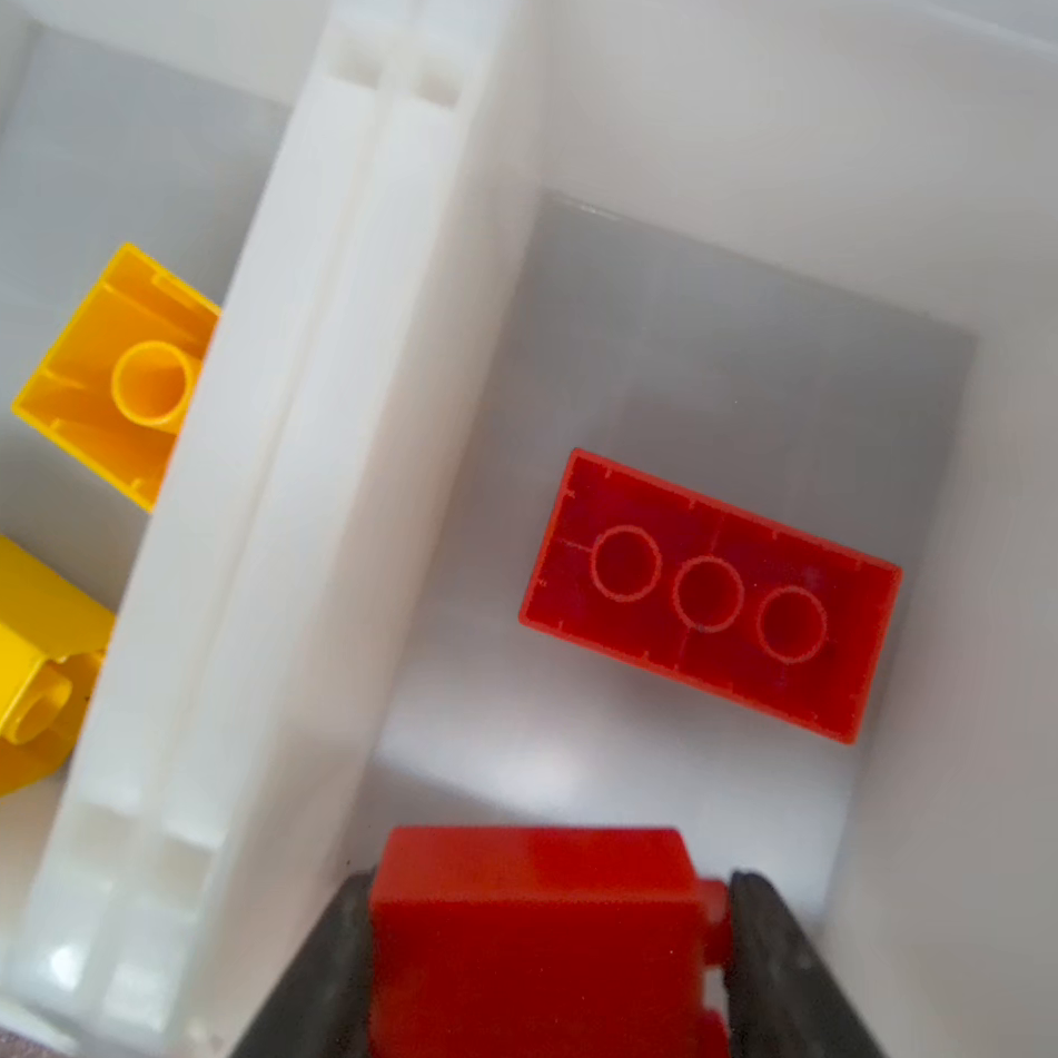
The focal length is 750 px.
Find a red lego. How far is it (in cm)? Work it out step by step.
Position in the image: (685, 586)
Edge pixels: (546, 535), (877, 657)
Size in the image = √((877 − 546)² + (657 − 535)²) = 353 px
Actual size ≈ 6.4 cm
Distance = focal length × actual size ÷ size in the image = 750 × 6.4 ÷ 353 = 13.6 cm
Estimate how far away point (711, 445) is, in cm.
16.2
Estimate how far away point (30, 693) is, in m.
0.131
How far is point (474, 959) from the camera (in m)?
0.083
